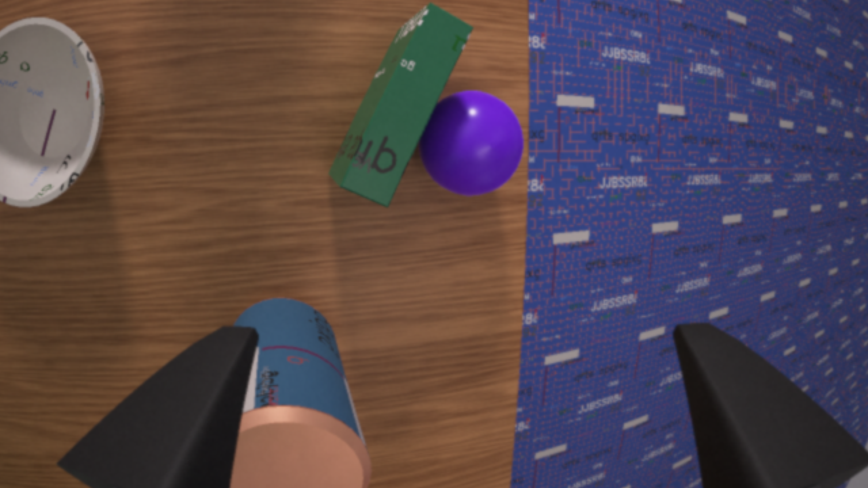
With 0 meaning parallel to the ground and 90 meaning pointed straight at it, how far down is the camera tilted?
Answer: about 68°
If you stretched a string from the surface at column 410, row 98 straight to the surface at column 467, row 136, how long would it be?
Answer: about 37 millimeters
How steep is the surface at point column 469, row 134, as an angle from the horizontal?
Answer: about 25°
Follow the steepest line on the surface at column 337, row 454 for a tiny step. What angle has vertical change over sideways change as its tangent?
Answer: about 0°
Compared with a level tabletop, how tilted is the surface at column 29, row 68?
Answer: about 48°
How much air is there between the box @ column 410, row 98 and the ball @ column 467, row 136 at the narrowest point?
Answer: about 8 millimeters
